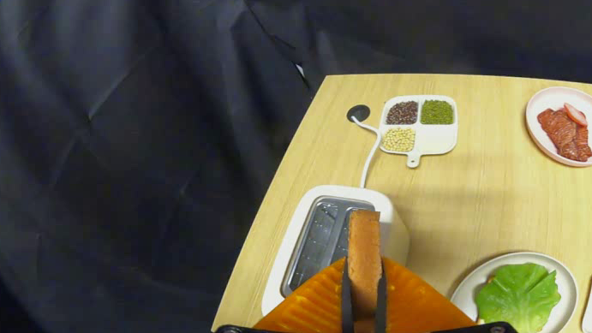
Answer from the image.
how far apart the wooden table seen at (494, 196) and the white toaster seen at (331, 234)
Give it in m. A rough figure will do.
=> 0.29 meters.
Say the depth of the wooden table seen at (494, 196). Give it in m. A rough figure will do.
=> 0.37 meters.
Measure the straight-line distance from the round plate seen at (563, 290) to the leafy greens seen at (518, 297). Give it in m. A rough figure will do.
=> 0.08 meters.
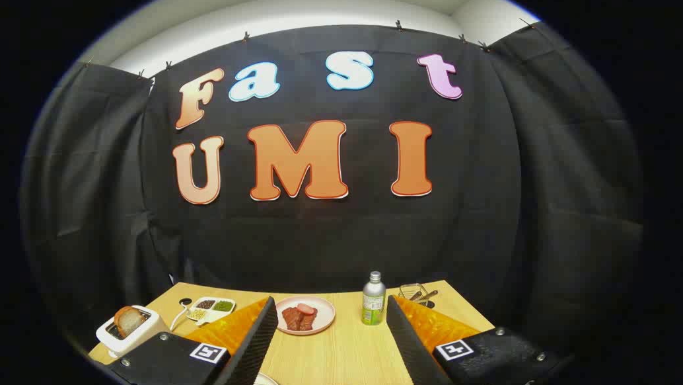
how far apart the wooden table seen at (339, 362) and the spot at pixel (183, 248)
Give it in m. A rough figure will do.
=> 0.98 meters.
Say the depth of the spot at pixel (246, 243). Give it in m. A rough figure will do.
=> 0.80 meters.
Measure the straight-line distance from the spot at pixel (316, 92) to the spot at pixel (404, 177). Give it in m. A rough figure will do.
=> 0.49 meters.
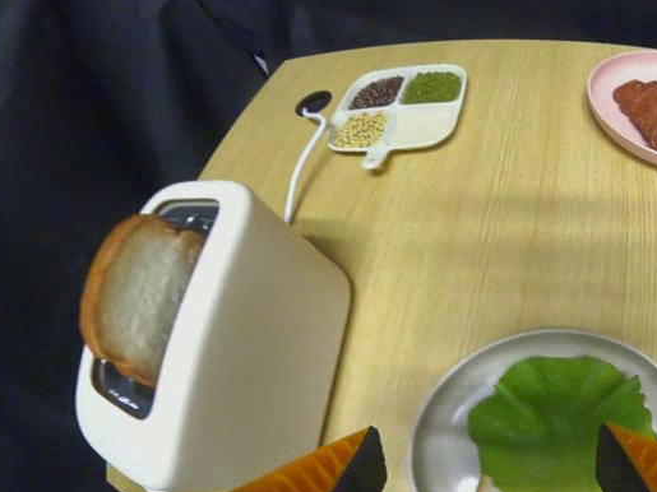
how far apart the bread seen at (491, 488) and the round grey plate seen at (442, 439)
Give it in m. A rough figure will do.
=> 0.05 meters.
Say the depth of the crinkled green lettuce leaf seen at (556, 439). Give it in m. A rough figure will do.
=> 0.21 meters.
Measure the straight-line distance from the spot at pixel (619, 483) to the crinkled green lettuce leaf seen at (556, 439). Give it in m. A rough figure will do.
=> 0.14 meters.
